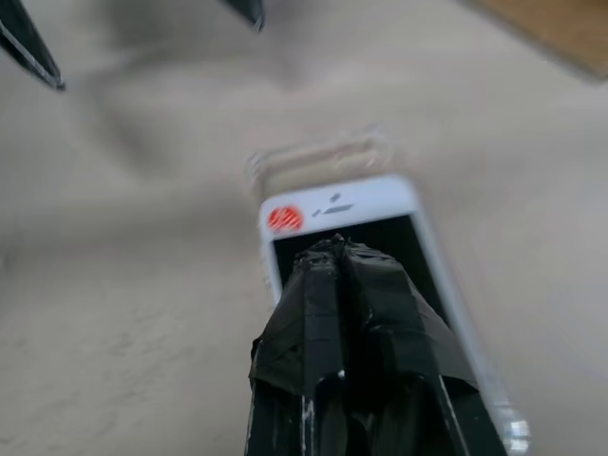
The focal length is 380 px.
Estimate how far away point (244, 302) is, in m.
0.130
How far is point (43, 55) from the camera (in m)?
0.123
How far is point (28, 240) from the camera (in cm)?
13.9
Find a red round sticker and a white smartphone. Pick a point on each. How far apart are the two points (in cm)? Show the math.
Red round sticker: at (286, 218), depth ≈ 14.0 cm
White smartphone: at (376, 213), depth ≈ 14.0 cm
Gap across the image ≈ 3.4 cm
Depth gap = 14.0 - 14.0 = 0.0 cm
Straight-line distance = √(gap across the image² + depth gap²) = √(3.4² + 0.0²) = 3.4 cm
